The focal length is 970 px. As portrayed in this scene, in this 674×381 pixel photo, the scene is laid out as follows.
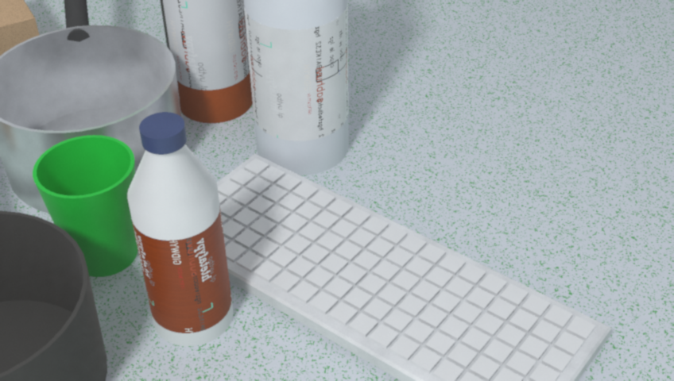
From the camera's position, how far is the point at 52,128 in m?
0.95

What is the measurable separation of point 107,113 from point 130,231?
22.1cm

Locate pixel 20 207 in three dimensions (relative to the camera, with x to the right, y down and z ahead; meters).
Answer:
(-0.283, 0.015, 0.864)

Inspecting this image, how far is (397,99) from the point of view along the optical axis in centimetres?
98.2

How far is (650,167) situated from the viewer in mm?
894

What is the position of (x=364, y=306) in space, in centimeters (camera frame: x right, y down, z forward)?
(2.1, 9.0, 74.8)

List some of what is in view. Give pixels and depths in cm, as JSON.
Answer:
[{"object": "pot", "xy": [79, 92], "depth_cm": 95.7}, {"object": "keyboard", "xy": [392, 287], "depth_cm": 75.9}]

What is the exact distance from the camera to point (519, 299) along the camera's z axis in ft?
2.45

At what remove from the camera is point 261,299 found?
77.5 centimetres

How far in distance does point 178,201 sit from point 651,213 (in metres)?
0.43

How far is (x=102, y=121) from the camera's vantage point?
954mm

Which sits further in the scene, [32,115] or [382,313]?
[32,115]

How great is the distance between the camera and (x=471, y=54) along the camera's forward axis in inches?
41.11

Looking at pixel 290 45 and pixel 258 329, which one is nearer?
pixel 258 329

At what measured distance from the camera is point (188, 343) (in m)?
0.74

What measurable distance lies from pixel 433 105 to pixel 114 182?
0.34 metres

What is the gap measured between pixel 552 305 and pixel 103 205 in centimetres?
35.4

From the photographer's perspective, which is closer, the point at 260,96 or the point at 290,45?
the point at 290,45
